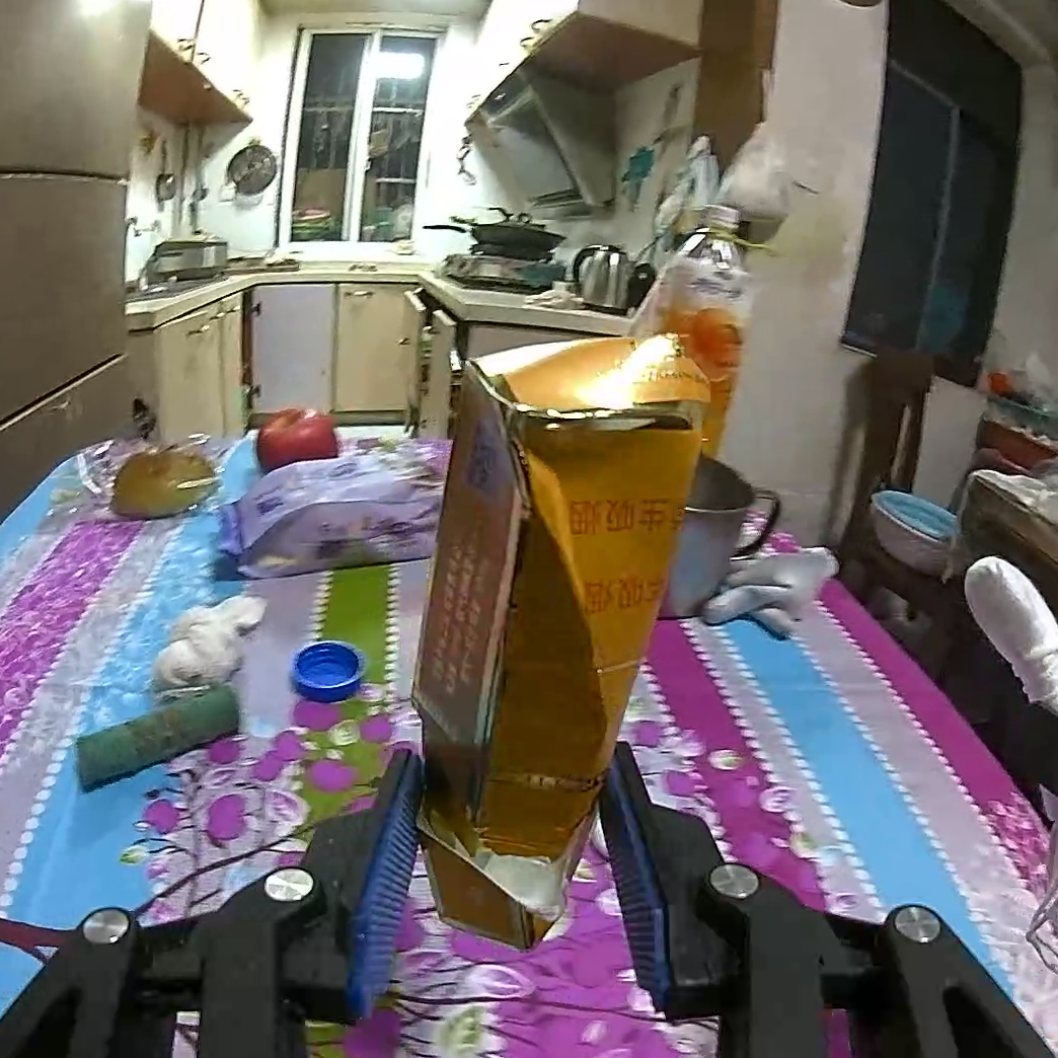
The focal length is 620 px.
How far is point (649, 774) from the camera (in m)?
0.307
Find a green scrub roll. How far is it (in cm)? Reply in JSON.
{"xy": [158, 749], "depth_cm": 26.1}
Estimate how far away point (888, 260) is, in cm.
129.9
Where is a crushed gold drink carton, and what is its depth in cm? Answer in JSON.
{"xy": [557, 596], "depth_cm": 7.8}
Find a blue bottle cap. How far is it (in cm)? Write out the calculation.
Location: (326, 669)
Edges: (290, 672), (363, 672)
Size in the image = 363 - 290 = 73 px
True size: about 4.1 cm
Depth = focal length * true size / size in the image = 620 * 4.1 / 73 = 34.8 cm
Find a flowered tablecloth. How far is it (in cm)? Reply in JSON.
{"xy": [0, 758], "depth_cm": 23.8}
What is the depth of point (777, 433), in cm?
149.0
